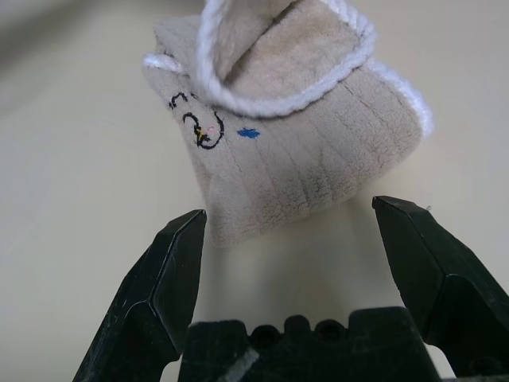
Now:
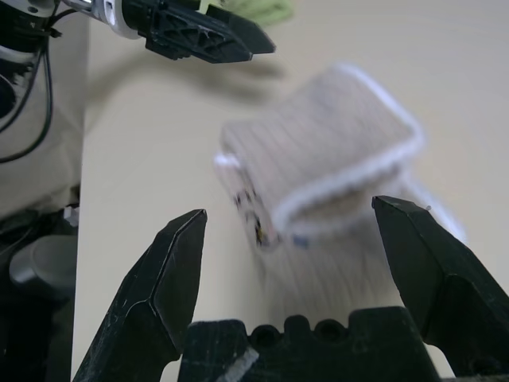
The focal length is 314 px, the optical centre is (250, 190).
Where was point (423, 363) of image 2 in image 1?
on the gripper
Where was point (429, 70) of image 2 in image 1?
out of view
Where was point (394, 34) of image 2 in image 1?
out of view
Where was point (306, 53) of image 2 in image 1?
out of view
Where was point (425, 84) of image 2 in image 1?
out of view
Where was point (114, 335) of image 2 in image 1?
on the gripper
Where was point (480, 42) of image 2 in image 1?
out of view
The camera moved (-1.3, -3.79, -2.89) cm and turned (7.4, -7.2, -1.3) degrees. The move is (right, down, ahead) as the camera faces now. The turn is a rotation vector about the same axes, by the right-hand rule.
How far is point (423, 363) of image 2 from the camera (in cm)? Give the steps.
In image 1: it moves with the camera, so can't triangulate
Estimated depth ≈ 5.4 cm
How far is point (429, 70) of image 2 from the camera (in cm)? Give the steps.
In image 1: out of view, so can't triangulate
Estimated depth ≈ 31.9 cm
